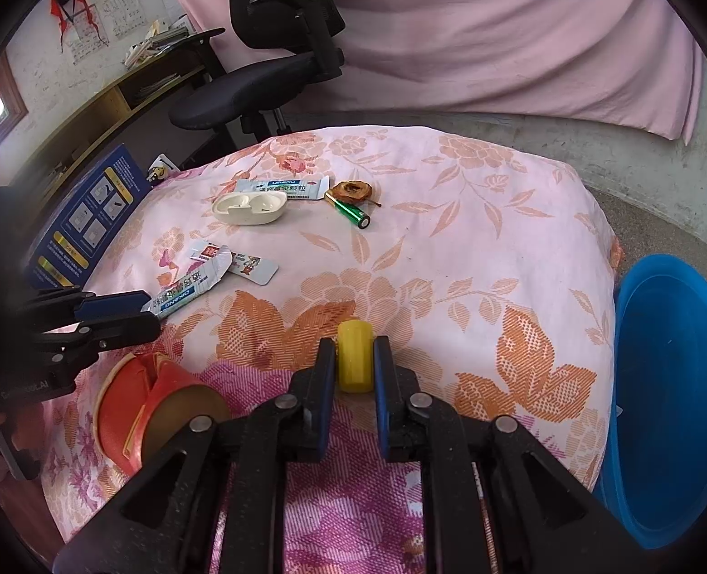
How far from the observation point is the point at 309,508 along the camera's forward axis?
78 millimetres

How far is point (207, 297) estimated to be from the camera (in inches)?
5.70

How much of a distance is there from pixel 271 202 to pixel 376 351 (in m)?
0.134

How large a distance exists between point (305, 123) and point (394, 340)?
4.131 feet

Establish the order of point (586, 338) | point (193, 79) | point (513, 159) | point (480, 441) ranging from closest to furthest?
1. point (480, 441)
2. point (586, 338)
3. point (513, 159)
4. point (193, 79)

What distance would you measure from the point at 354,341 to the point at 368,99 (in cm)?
98.7

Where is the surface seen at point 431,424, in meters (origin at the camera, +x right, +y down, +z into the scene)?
(0.021, 0.038, 0.068)

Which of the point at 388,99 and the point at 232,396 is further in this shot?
the point at 388,99

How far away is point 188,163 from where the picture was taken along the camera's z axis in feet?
3.679

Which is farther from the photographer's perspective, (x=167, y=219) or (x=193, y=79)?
(x=193, y=79)

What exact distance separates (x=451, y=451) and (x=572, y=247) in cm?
14.3

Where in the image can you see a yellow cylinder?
(355, 356)

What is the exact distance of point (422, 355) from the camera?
0.113 meters

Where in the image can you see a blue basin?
[670,390]

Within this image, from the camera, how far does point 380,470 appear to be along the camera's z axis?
84 mm

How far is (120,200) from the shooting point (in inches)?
8.73

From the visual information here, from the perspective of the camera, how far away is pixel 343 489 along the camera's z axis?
0.081 meters

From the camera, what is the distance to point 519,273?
0.129 m

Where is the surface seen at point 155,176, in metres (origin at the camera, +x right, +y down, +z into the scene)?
(-0.261, -0.144, 0.278)
